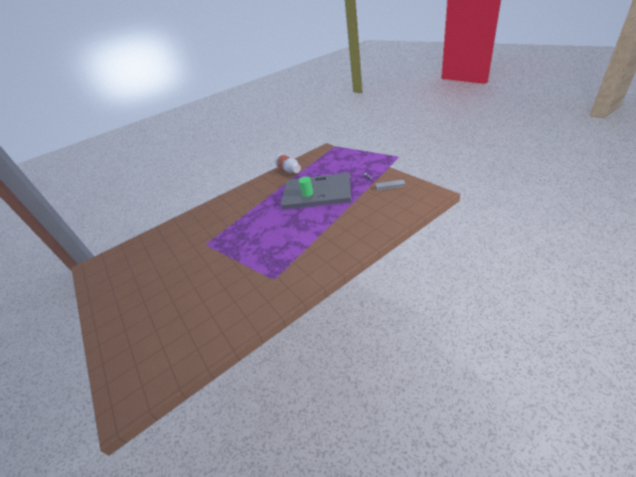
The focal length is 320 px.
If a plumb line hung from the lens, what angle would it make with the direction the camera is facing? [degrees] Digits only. 50
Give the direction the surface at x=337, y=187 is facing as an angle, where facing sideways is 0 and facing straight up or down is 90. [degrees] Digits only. 90
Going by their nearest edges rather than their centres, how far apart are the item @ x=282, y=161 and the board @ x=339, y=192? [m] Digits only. 0.05
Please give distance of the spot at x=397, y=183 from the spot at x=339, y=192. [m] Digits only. 0.18
